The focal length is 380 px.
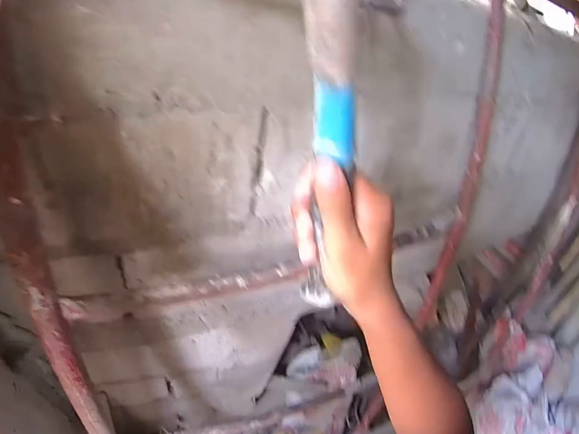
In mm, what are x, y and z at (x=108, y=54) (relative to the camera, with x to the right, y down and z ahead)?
(-159, -148, 292)

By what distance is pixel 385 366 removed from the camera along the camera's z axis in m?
0.305

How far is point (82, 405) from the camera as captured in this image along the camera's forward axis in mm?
421

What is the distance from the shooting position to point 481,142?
50.4cm

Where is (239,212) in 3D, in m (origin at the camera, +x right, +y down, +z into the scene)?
(-0.068, -0.006, 0.514)

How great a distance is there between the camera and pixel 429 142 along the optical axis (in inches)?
22.38

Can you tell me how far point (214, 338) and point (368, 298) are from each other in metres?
0.570

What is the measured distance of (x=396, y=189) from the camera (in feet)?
2.024

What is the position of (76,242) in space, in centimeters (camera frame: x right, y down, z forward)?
(-27.6, 3.8, 44.0)

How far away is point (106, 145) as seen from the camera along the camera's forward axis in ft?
1.173

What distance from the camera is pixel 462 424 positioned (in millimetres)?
304

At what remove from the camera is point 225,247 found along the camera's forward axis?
22.09 inches

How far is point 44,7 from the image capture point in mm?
233
